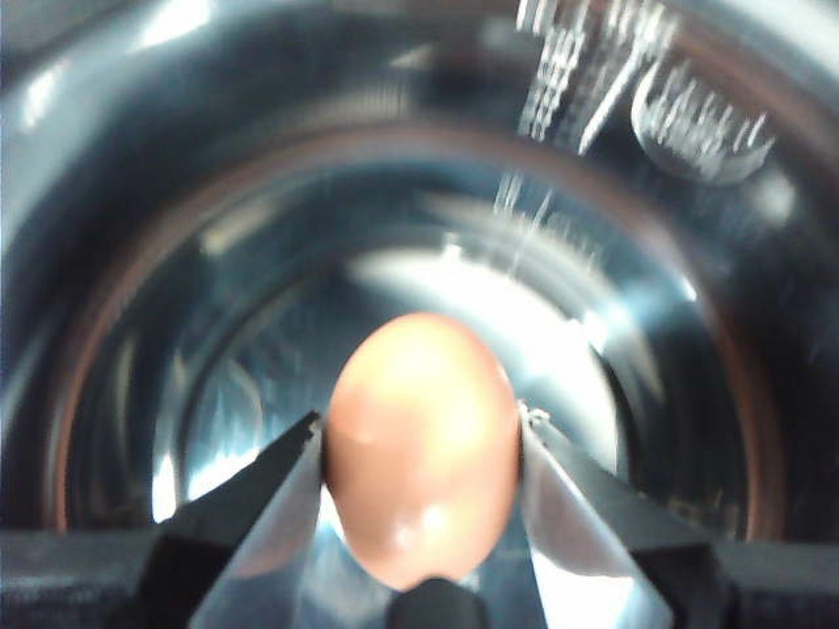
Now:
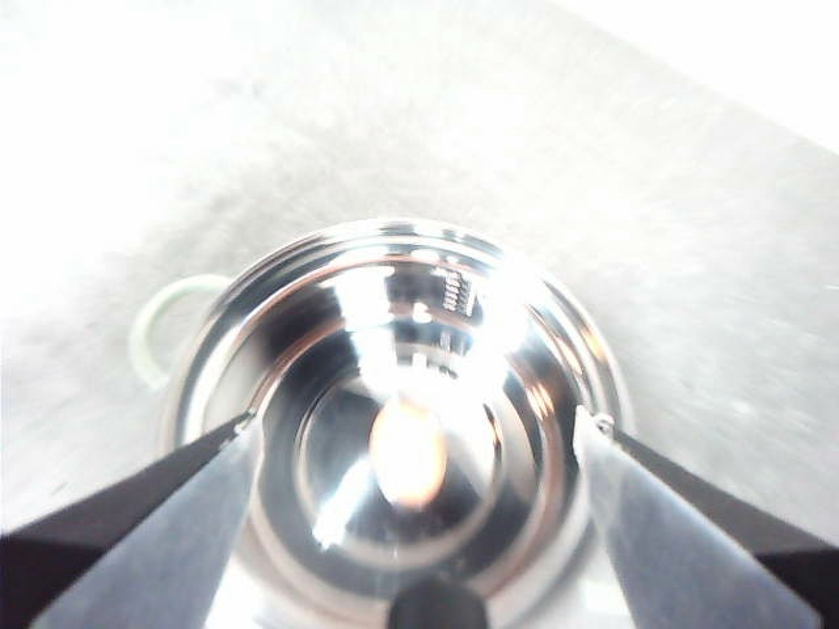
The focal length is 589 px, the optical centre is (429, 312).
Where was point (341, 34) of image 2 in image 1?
out of view
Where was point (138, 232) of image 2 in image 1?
out of view
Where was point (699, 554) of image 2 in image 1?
on the gripper
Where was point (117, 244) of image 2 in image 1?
out of view
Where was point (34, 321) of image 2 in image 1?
out of view
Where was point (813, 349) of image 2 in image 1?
out of view
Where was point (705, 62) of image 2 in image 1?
out of view
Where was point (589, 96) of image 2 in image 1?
out of view
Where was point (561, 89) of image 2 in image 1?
out of view
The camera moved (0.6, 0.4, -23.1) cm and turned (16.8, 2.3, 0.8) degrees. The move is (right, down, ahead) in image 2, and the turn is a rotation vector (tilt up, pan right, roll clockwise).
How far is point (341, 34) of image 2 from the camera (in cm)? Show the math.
Same point in image 1: out of view, so can't triangulate
Depth ≈ 55.4 cm
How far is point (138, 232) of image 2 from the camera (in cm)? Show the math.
Same point in image 1: out of view, so can't triangulate
Depth ≈ 47.2 cm
